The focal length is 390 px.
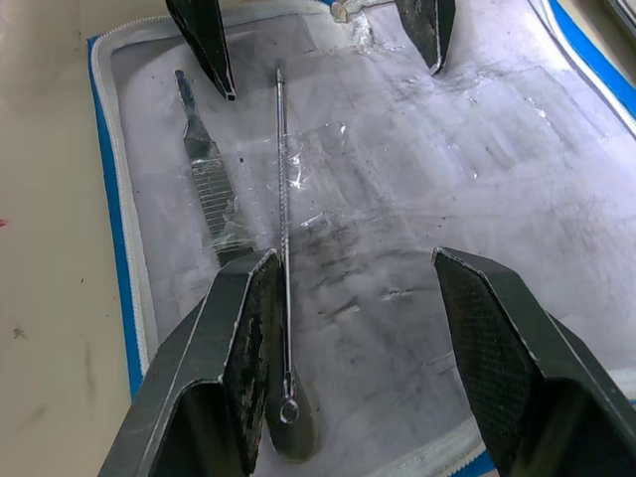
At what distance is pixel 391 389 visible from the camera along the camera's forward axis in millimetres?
94

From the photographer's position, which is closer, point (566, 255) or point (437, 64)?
point (566, 255)

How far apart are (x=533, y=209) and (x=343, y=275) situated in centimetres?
6.2

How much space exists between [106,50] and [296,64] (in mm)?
68

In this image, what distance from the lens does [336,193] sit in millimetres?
116

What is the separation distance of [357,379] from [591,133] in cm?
11.2

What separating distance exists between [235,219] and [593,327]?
0.335 feet

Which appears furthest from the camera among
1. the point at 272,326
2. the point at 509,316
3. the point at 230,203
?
the point at 230,203

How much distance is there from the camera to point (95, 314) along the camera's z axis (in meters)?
0.099

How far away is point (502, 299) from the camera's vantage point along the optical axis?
6.7 cm

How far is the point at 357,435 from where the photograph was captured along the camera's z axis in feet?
0.291

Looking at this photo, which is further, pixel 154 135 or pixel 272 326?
pixel 154 135

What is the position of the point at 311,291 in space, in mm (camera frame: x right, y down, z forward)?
(-2, 15, 104)

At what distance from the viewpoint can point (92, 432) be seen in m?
0.090

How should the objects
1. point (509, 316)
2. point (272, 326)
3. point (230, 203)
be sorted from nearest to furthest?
point (509, 316)
point (272, 326)
point (230, 203)

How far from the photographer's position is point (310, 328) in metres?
0.100

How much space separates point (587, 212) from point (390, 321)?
71 mm

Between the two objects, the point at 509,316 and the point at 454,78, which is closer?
the point at 509,316

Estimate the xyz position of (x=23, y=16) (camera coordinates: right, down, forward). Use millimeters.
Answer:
(-113, -84, 147)

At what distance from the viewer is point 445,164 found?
4.81 inches

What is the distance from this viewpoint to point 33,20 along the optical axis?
0.146m

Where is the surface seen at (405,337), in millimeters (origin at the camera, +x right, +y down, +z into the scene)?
(23, 26, 100)
